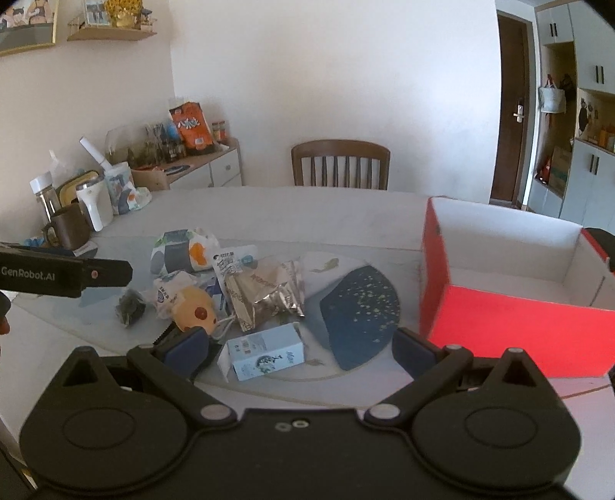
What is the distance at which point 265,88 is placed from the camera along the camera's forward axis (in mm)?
1165

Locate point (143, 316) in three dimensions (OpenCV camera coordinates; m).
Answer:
(-0.221, 0.073, 0.351)

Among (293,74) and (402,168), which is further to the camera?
(402,168)

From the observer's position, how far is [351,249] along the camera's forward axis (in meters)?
0.472

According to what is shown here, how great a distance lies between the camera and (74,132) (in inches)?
26.47

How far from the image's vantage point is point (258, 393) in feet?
0.833

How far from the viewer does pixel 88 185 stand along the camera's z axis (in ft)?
1.902

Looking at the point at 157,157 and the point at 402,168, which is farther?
the point at 402,168

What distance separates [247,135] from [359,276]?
117.8cm

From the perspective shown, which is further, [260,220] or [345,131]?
[345,131]

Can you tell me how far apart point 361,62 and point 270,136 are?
1.868ft

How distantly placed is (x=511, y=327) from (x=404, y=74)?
123.1cm

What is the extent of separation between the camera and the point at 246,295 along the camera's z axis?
33.3 cm

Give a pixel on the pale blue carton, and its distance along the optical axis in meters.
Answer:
(265, 356), 0.259 meters

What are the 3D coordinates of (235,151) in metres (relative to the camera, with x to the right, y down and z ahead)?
(-0.331, -0.555, 1.316)

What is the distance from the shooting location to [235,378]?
0.885ft

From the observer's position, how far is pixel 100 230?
1.981ft

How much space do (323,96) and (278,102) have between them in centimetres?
21.1
